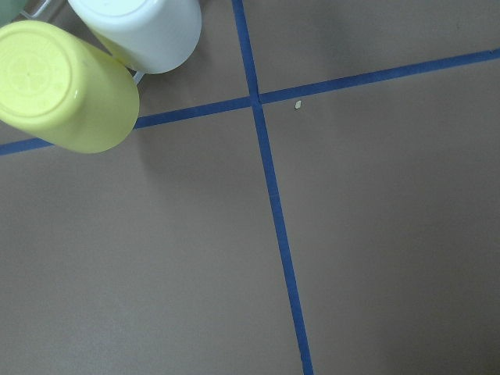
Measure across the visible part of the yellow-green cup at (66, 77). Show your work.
True size ≈ 6.0 cm
Edges: (41, 138), (82, 40)
Apparent size = √((82 - 41)² + (138 - 40)²) = 106 px
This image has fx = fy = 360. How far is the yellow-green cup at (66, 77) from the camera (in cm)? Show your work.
Distance from the camera = focal length · true size / apparent size = 360 · 6.0 / 106 = 20.4 cm
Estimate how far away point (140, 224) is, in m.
0.35
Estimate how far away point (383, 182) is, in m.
0.36
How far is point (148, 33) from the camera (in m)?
0.21
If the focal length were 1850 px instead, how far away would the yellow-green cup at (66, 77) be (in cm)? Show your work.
Distance from the camera = focal length · true size / apparent size = 1850 · 6.0 / 106 = 104.7 cm
